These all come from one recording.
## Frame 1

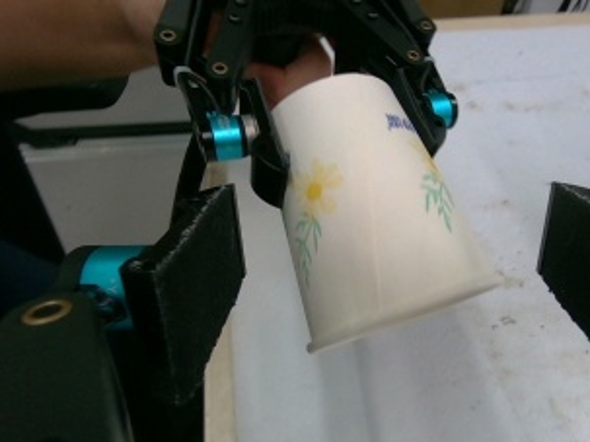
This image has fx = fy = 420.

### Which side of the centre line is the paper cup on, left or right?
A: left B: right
B

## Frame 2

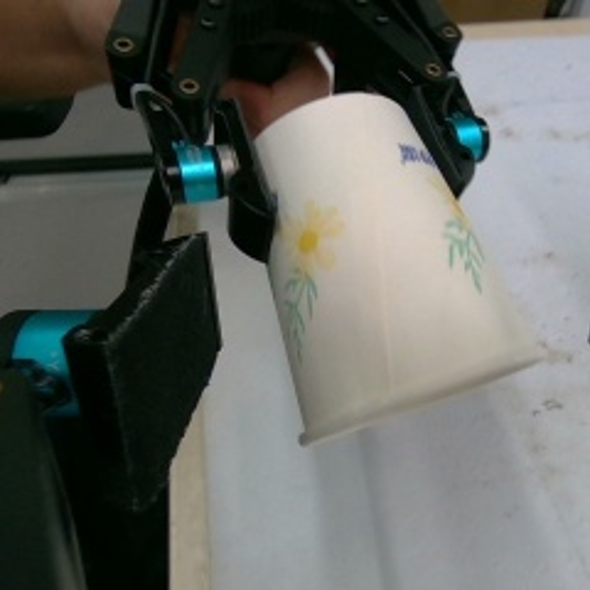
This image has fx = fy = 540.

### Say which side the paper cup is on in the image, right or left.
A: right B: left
A

